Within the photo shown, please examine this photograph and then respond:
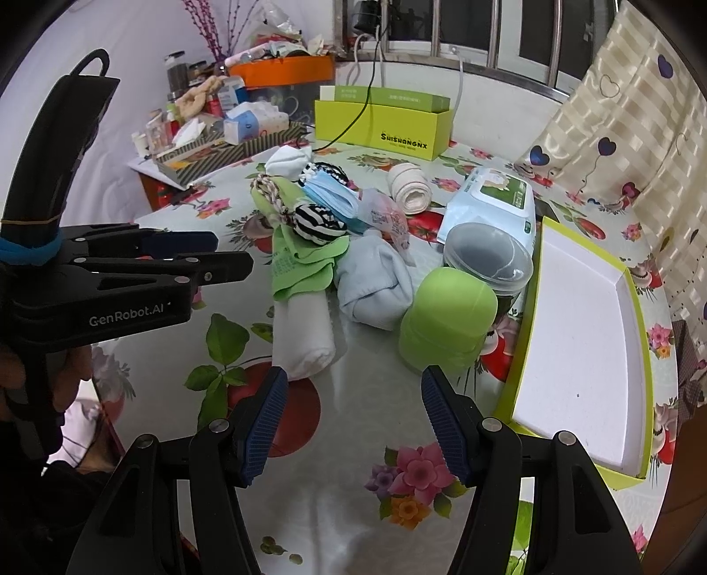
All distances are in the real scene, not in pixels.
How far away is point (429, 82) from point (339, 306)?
61.4 cm

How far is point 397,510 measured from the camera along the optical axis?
0.121m

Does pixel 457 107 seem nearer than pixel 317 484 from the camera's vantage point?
No

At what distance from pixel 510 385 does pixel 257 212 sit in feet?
1.070

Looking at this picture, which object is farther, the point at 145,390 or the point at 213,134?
the point at 213,134

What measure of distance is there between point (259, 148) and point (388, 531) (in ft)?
2.063

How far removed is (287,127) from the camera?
560 millimetres

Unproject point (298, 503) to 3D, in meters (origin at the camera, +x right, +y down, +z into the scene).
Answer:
(-0.031, 0.117, 0.123)

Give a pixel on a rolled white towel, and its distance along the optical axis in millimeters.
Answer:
(305, 336), 165 millimeters

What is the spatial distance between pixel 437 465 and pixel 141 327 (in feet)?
0.563

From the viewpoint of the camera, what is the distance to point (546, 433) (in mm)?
141

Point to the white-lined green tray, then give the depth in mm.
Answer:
(579, 354), 182 mm

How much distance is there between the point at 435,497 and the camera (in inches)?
4.91

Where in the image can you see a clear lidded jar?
[490, 258]

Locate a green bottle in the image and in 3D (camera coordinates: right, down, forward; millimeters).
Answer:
(446,327), at (49, 14, 135)

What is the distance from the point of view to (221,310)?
215 millimetres

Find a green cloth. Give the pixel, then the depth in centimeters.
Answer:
(305,261), 20.3 centimeters

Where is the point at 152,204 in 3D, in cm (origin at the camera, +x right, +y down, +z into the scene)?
(-83.5, -40.1, 85.5)

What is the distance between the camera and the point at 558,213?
360 millimetres

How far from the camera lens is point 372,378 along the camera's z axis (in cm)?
17.8

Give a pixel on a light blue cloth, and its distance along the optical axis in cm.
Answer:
[375, 283], 18.5 cm

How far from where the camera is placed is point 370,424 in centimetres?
15.7

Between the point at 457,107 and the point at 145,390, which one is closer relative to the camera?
the point at 145,390
